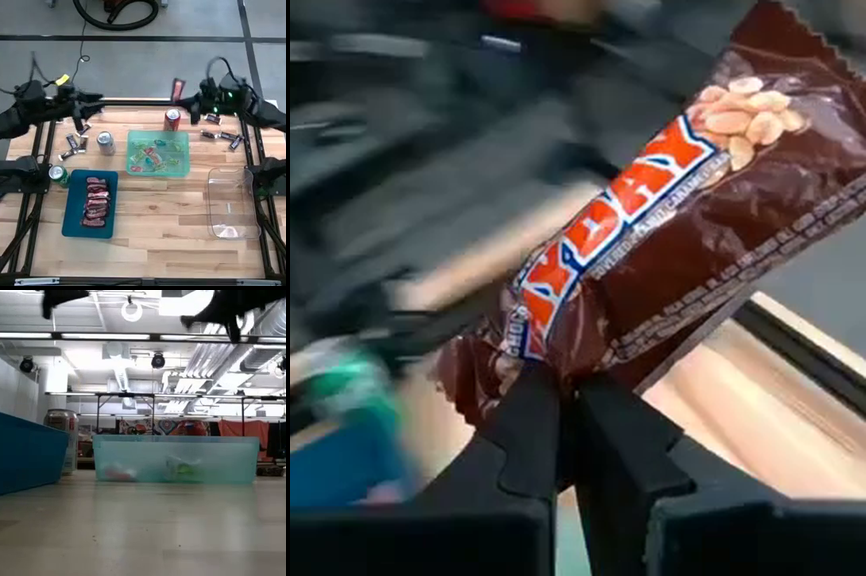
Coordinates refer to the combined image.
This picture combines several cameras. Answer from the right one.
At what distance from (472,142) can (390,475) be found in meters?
3.413

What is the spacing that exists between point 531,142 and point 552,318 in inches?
132.60

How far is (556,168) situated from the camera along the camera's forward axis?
112.43 inches

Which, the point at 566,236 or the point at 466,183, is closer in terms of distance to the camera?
the point at 566,236

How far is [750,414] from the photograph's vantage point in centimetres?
48.7

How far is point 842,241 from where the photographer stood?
1879 mm

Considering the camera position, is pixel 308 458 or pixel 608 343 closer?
pixel 608 343

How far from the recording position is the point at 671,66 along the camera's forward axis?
11.230 feet

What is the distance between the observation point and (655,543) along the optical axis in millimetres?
57

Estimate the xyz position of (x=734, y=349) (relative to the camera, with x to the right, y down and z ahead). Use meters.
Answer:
(0.143, 0.058, 0.544)

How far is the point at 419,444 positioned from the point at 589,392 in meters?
0.530

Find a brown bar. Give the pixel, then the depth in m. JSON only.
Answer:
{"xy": [698, 221], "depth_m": 0.097}

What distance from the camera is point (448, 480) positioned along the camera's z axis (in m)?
0.061

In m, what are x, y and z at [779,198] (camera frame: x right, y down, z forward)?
(0.032, -0.014, 0.094)

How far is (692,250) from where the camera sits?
0.098 m

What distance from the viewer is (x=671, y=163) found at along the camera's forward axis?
10.2cm

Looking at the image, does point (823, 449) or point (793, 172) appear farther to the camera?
point (823, 449)

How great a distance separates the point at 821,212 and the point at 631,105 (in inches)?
131.54
